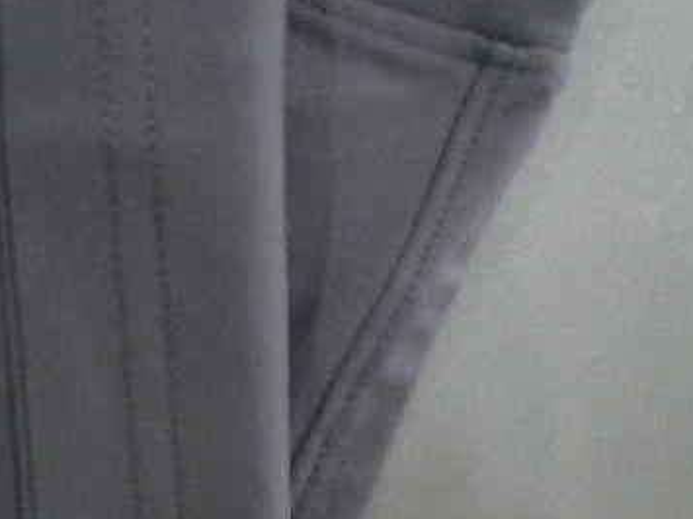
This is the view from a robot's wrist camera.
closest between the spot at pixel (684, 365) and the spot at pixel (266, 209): The spot at pixel (266, 209)
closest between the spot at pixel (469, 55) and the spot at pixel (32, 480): The spot at pixel (32, 480)
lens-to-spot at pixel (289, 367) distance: 138 millimetres
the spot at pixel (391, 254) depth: 145 millimetres
